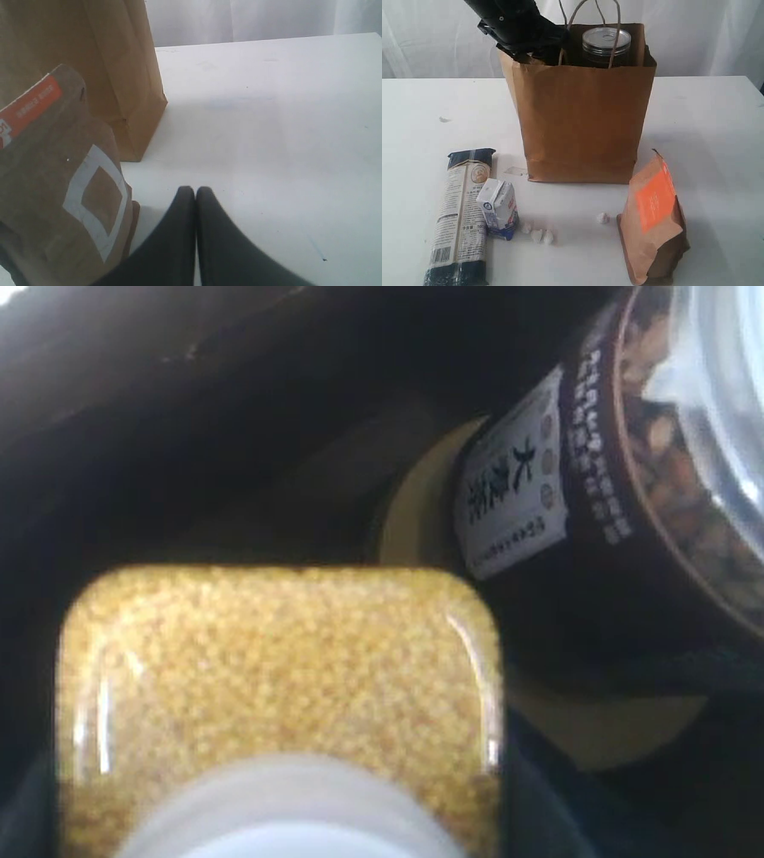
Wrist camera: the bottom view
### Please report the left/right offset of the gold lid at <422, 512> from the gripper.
right by 35mm

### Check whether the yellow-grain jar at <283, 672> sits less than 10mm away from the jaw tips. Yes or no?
no

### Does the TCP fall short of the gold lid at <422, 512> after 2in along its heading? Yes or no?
yes

